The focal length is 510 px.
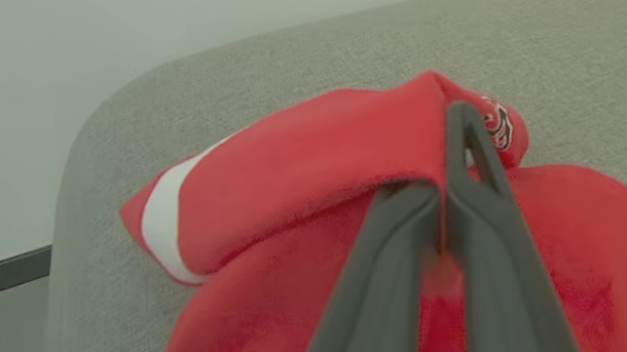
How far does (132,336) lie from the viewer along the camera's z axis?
204 millimetres

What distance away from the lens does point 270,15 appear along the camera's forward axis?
1.704ft

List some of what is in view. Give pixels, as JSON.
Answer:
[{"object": "red garment", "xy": [314, 178]}]

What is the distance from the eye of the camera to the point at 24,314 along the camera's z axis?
612mm

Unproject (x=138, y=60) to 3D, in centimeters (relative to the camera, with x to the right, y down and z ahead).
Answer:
(-16.8, -11.4, 53.2)

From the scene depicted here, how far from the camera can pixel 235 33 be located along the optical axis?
526 mm

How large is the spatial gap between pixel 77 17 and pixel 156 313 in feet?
1.209

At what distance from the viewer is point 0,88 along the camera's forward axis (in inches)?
20.82

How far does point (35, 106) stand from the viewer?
552mm

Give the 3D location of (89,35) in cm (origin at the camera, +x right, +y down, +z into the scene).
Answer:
(-20.0, -12.9, 50.0)

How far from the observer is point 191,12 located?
500 mm

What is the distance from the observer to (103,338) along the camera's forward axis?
8.15 inches

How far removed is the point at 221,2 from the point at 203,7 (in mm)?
18
